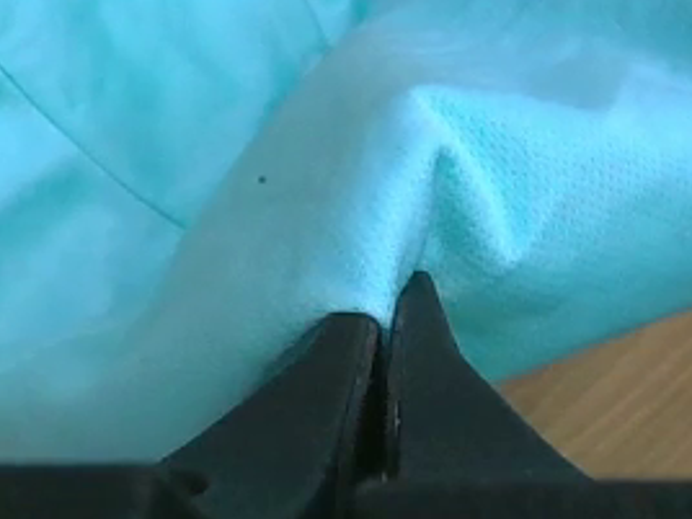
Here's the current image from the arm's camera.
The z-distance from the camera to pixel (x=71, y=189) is 31 cm.
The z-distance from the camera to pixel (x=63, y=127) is 32 cm.
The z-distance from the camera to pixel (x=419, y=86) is 15 cm.
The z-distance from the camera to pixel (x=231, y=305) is 14 cm.
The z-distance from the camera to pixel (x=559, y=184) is 15 cm.
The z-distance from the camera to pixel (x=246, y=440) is 9 cm.
